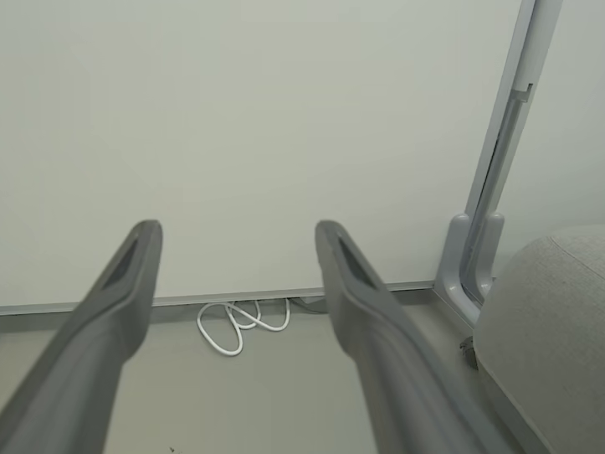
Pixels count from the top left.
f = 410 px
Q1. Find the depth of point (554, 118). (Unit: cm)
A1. 81.3 cm

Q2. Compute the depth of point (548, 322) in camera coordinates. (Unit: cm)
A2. 55.0 cm

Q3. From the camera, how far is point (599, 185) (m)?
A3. 0.922 m

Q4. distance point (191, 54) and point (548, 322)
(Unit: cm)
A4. 61.2 cm

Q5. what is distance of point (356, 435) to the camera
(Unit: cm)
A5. 66.7 cm

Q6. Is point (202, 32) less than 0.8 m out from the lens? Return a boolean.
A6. true

